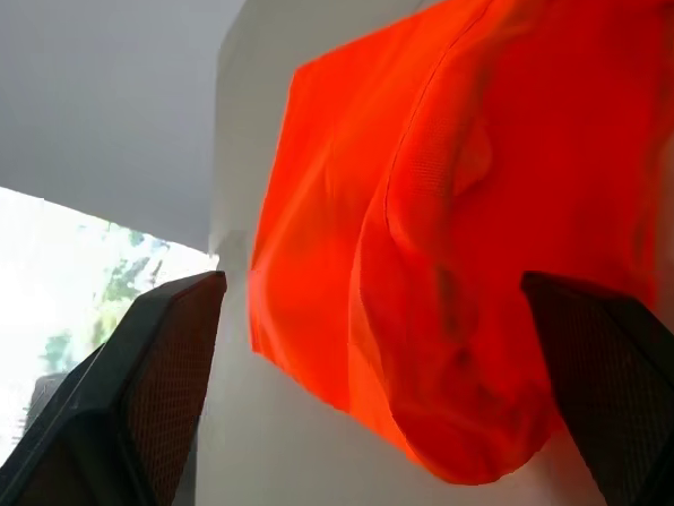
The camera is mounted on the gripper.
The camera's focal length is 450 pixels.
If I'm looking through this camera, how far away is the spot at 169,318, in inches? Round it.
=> 3
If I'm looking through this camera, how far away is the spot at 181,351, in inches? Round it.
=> 3
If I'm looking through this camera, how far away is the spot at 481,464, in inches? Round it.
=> 3
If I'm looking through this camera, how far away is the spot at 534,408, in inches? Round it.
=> 4
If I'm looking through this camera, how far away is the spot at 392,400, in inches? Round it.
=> 3
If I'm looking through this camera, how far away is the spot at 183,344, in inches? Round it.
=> 3
